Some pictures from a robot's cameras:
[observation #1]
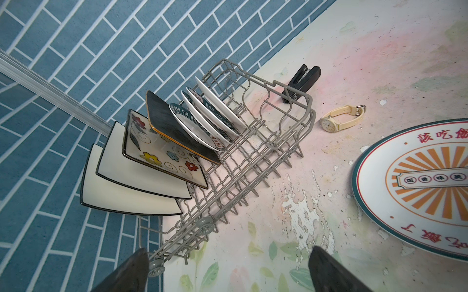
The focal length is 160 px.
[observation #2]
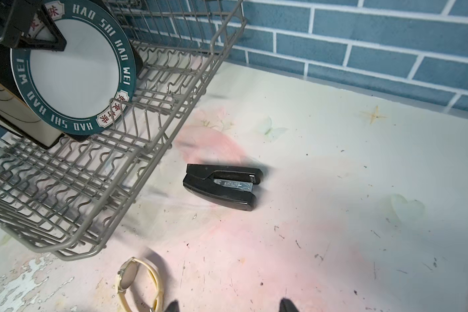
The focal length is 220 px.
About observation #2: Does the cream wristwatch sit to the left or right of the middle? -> Left
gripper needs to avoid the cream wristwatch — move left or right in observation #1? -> Left
